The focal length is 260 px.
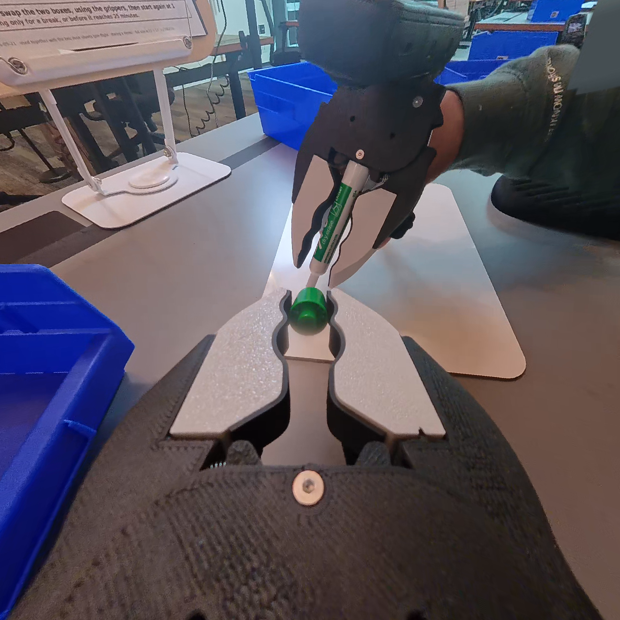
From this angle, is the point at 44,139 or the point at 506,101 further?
the point at 44,139

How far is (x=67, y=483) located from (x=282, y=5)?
6018 millimetres

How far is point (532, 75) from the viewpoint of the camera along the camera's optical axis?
0.605ft

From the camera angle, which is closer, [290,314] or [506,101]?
[290,314]

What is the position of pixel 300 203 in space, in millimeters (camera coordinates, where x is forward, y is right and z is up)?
(217, -8, 88)

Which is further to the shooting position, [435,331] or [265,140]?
[265,140]

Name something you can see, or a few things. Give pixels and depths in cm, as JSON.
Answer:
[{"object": "marker", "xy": [332, 218], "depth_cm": 20.9}, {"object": "board", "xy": [419, 302], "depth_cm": 25.4}, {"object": "blue bin", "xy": [50, 369], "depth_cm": 21.0}, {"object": "white stand", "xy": [147, 188], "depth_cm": 40.5}, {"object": "green cap", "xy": [308, 312], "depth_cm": 11.7}]

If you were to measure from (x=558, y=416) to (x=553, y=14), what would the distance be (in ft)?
10.41

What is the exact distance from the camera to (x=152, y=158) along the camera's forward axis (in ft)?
1.66

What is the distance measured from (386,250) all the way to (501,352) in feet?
0.50

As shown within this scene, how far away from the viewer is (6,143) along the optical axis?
2.65 metres

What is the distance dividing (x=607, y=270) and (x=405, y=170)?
273mm

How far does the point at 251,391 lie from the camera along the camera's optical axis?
0.07 meters

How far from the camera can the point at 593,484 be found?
158 mm

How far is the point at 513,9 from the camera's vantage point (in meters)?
3.09

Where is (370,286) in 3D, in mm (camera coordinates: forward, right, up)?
(268, 62, 24)

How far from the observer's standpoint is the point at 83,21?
27.1cm

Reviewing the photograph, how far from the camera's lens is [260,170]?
0.46m
